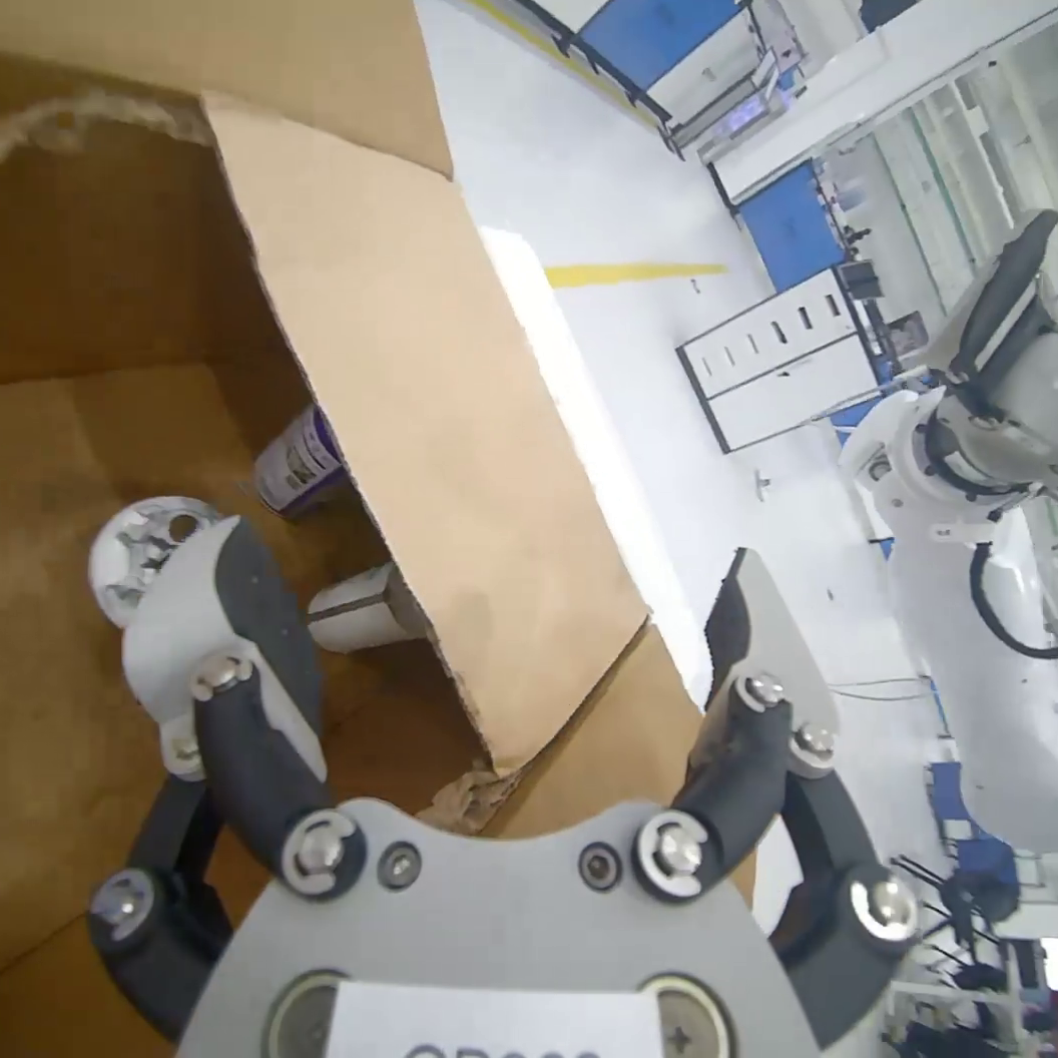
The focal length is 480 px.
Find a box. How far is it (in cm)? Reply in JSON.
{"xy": [95, 325], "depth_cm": 19.7}
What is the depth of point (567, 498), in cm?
22.9
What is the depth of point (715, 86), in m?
3.62
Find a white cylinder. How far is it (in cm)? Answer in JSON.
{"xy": [372, 607], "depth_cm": 22.4}
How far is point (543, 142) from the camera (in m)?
2.23
